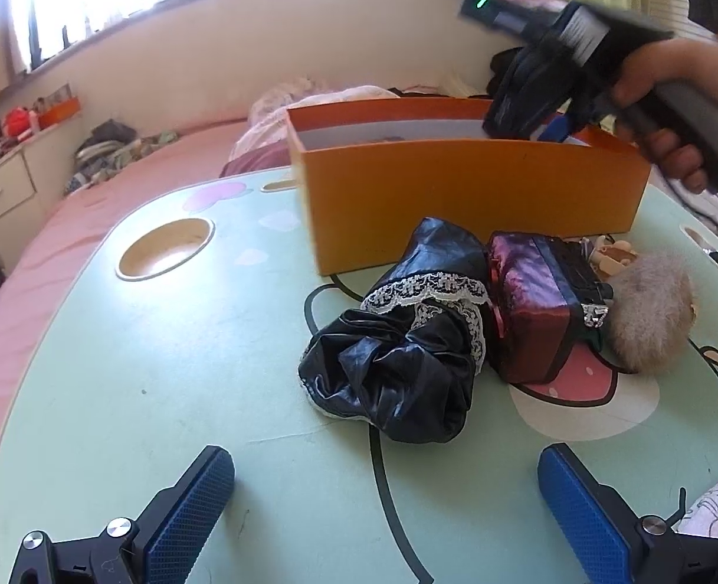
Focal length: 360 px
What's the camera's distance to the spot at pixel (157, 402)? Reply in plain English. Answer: The z-distance from the camera to the spot at pixel (157, 402) is 13.9 centimetres.
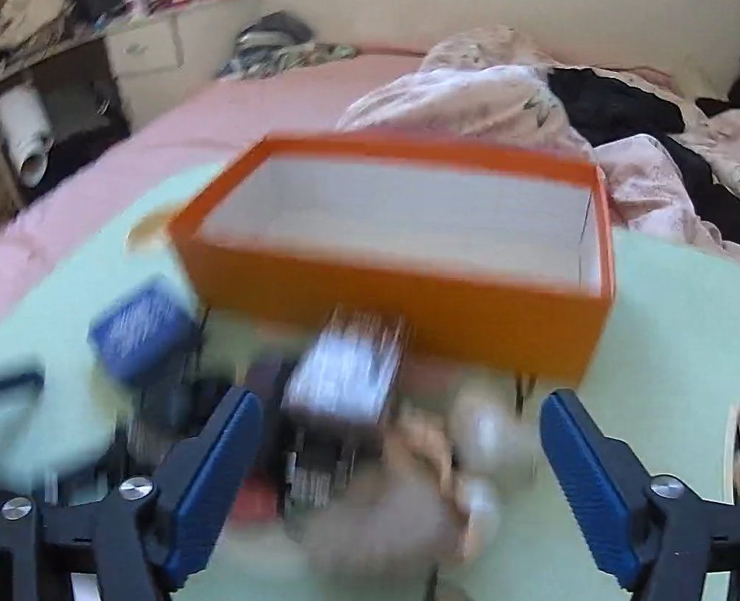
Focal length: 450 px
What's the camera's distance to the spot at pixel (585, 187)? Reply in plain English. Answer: The z-distance from the camera to the spot at pixel (585, 187) is 26.4 centimetres.
